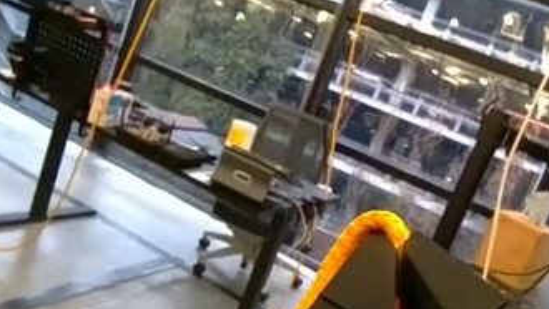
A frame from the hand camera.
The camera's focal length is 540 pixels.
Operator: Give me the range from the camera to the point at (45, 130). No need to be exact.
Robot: It's about 4.3 m away.
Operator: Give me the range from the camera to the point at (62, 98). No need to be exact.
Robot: It's about 2.3 m away.
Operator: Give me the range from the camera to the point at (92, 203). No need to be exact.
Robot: It's about 3.4 m away.
